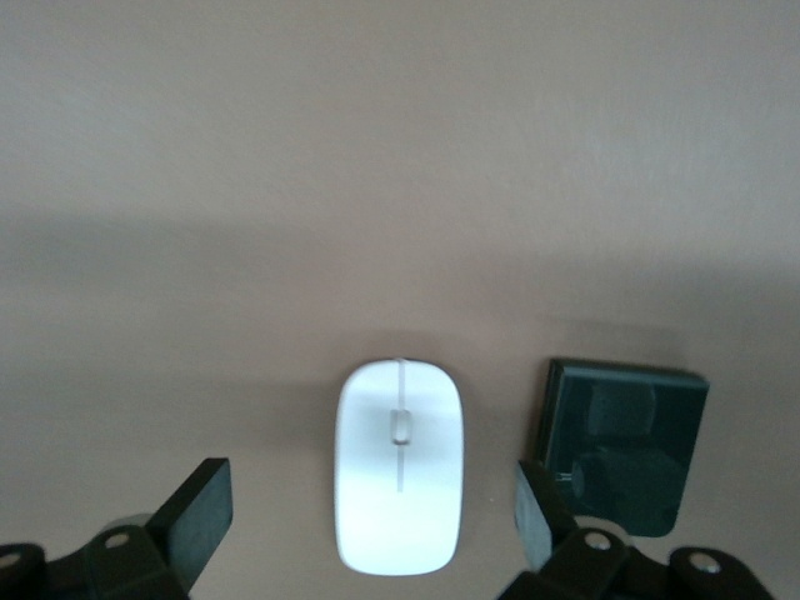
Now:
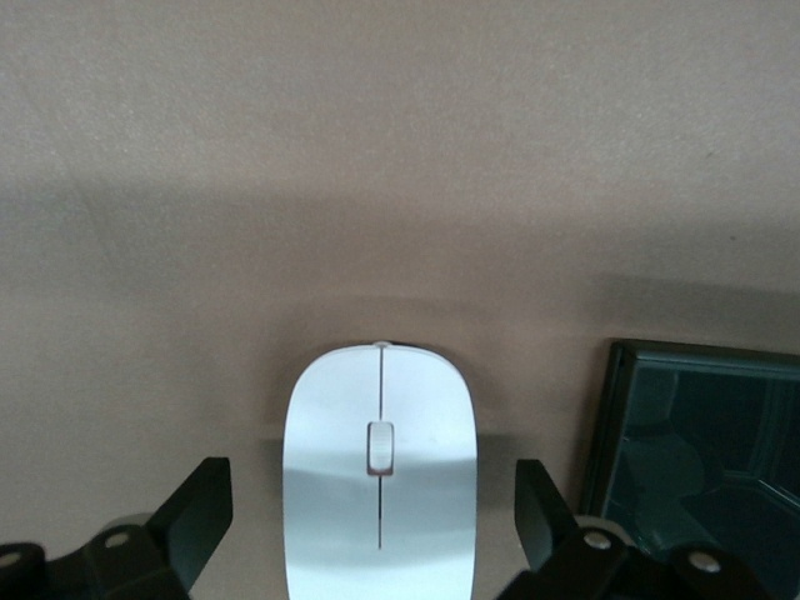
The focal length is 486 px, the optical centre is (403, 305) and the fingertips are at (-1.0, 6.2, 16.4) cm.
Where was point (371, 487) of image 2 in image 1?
[394, 453]
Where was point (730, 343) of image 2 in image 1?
[628, 361]
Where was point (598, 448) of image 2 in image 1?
[541, 433]
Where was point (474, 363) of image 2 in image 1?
[460, 373]
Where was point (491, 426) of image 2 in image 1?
[472, 417]
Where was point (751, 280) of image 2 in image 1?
[642, 320]
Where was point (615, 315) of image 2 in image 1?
[553, 340]
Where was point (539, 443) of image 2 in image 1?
[502, 430]
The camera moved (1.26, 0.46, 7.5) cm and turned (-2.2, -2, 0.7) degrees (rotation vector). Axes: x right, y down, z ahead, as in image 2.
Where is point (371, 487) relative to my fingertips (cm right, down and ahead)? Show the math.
Same point in image 1: (394, 453)
Lens distortion: small
Without the rotation = (394, 453) rotated by (2.2, 2, -0.7) degrees = (413, 433)
Shift in y = 433 - 487 = -54 px
Pixels from centre = 433 - 305 = 128 px
Depth = (focal length × move down - pixels from centre × move ahead) / shift = (486 × 0.46 - 128 × 7.5) / (-54) = (223.56 - 960) / (-54) = -736.44 / (-54) = 13.6 cm
Right of the camera = (x - centre x) × depth / focal length = (371 - 403) × 13.6 / 486 = -0.9 cm
Down from the camera = (y - centre y) × depth / focal length = (487 - 305) × 13.6 / 486 = 5.1 cm
From the fingertips = (right, down, depth) - fingertips = (-0.9, 5.1, 13.6) - (-1.0, 6.2, 16.4) = (0.1, -1.1, -2.8) cm
Is that point where the fingertips would close? maybe
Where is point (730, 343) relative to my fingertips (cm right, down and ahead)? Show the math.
Same point in image 1: (628, 361)
Lens distortion: small
Without the rotation = (628, 361) rotated by (2.2, 2, -0.7) degrees = (649, 340)
Shift in x = 649 - 730 = -81 px
Pixels from centre = 649 - 403 = 246 px
Depth = (focal length × move right - pixels from centre × move ahead) / shift = (486 × 1.26 - 246 × 7.5) / (-81) = (612.36 - 1845) / (-81) = -1232.64 / (-81) = 15.2 cm
Right of the camera = (x - centre x) × depth / focal length = (730 - 403) × 15.2 / 486 = 10.2 cm
Down from the camera = (y - centre y) × depth / focal length = (343 - 305) × 15.2 / 486 = 1.2 cm
From the fingertips = (right, down, depth) - fingertips = (10.2, 1.2, 15.2) - (-1.0, 6.2, 16.4) = (11.2, -5.0, -1.2) cm
Is that point where the fingertips would close? no
